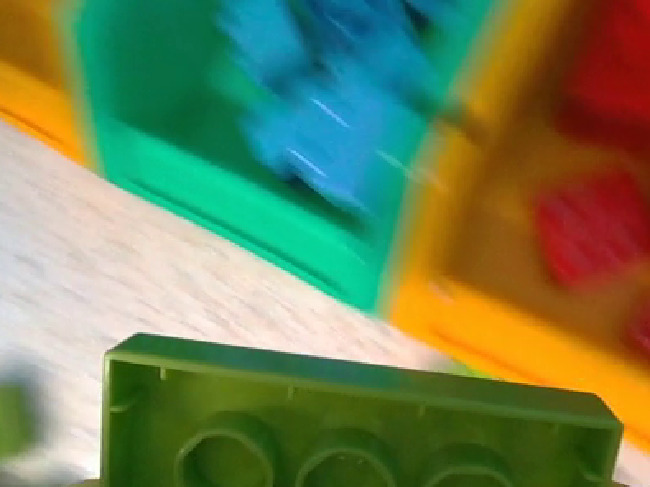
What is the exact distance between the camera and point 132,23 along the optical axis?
0.694 feet

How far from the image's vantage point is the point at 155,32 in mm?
221

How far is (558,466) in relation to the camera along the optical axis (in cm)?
8.0

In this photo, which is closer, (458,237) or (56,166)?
(458,237)

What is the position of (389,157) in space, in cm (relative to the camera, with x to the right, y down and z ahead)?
(1.6, -2.2, 16.4)

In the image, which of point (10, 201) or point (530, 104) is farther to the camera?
point (10, 201)

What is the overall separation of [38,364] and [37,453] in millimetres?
37

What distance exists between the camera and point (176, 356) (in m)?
0.082

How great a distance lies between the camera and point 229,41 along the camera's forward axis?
0.834ft

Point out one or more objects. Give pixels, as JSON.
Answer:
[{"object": "orange container", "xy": [581, 380]}]

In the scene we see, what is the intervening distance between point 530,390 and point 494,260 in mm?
146

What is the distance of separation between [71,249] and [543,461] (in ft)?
0.798

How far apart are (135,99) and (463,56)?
119mm

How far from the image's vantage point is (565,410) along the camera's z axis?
75 mm

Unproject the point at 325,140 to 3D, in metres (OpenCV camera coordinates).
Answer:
(0.000, -0.029, 0.185)

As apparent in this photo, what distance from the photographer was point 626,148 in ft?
0.684

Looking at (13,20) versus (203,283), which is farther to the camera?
(13,20)

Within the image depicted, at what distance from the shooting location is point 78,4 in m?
0.199
